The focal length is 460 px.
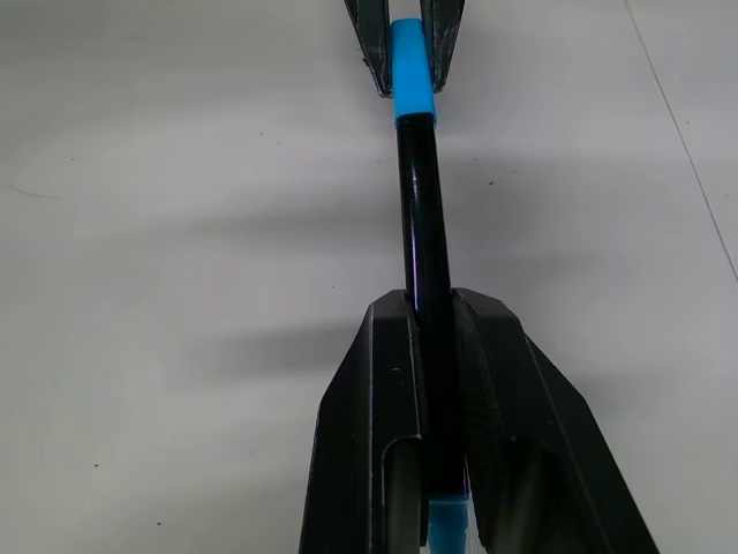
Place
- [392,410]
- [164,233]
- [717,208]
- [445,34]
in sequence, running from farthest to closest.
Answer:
[717,208] > [164,233] > [445,34] > [392,410]

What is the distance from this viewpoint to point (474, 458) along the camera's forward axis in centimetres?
7.1

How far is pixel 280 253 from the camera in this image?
16.3cm

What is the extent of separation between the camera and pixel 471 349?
0.249 ft

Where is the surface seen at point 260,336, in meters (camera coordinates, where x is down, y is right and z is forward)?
(0.020, -0.035, 0.153)

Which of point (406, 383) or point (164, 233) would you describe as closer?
point (406, 383)

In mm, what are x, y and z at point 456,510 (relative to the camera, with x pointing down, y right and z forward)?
(41, 16, 79)

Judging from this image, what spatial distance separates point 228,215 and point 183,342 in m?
0.047

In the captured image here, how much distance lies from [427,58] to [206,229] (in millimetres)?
92

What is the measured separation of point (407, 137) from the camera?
104mm

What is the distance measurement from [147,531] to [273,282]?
83 mm

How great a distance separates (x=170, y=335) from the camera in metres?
0.146

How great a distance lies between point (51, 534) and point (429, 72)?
160mm

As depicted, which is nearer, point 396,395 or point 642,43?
point 396,395

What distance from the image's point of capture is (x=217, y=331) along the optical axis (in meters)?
0.150

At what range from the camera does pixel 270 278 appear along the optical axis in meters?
0.160

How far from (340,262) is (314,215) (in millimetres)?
21

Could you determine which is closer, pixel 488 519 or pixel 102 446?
pixel 488 519

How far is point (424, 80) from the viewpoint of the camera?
11.1 cm

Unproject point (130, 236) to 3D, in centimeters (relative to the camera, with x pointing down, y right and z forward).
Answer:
(-1.4, -7.8, 15.2)

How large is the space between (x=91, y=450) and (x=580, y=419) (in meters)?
0.133

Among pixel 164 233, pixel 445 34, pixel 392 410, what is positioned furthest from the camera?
pixel 164 233

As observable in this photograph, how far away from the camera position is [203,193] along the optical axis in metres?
0.163
